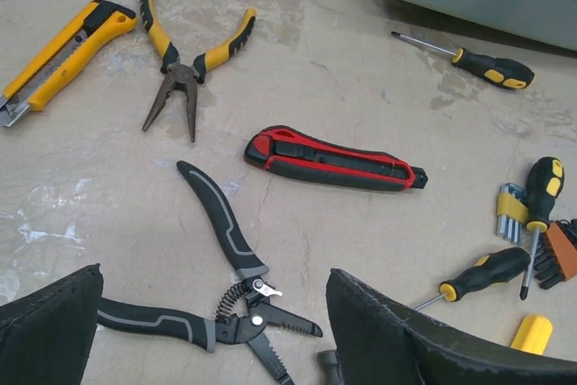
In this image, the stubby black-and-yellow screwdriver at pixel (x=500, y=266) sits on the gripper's right.
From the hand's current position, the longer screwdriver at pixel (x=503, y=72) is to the right.
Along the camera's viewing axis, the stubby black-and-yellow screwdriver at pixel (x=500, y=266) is 29.6 cm out.
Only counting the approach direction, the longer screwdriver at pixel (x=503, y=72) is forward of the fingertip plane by 28.4 cm.
